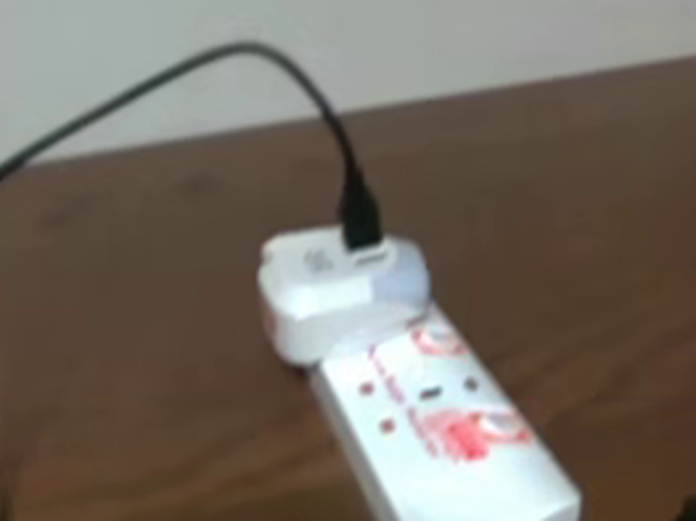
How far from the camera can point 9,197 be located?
554mm

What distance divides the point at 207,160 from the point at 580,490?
1.162 ft

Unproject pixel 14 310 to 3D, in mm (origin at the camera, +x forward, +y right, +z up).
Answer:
(440, -177, -27)

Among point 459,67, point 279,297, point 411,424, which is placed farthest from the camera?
point 459,67

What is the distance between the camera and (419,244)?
1.591ft

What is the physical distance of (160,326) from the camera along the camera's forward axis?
1.387 ft

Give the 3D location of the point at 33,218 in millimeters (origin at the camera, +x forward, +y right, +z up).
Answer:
(527, -200, 27)

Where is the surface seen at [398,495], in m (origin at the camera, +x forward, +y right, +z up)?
(0.297, 0.016, -0.080)

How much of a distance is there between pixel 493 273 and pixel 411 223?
66mm

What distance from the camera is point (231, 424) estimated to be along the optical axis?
0.363m

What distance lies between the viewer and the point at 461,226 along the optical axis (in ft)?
1.645

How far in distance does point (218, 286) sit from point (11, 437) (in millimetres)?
136

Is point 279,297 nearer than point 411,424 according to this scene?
No

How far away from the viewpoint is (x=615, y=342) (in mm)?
408

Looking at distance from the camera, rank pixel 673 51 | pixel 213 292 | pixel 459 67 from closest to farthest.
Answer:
pixel 213 292 < pixel 459 67 < pixel 673 51

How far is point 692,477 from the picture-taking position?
0.338 metres

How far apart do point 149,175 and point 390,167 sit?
16.1 centimetres

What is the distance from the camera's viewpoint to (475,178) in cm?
55.3

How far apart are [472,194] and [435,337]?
0.589 ft

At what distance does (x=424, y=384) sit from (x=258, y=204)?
222 mm

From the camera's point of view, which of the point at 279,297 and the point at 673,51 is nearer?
the point at 279,297

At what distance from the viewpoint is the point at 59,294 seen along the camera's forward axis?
17.76 inches

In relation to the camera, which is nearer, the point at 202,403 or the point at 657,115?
the point at 202,403
